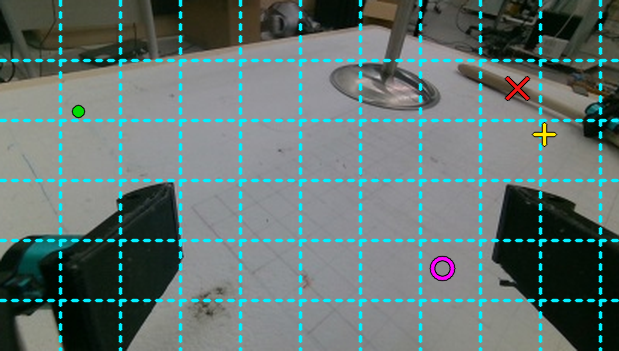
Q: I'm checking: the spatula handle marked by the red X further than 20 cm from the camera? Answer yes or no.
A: yes
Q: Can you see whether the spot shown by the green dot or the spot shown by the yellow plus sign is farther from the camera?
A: the spot shown by the yellow plus sign
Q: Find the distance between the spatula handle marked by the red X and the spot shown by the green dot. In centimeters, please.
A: 56.0 cm
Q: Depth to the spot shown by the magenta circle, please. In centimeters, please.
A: 21.6 cm
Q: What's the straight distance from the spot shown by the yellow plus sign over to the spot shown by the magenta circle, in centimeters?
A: 29.7 cm
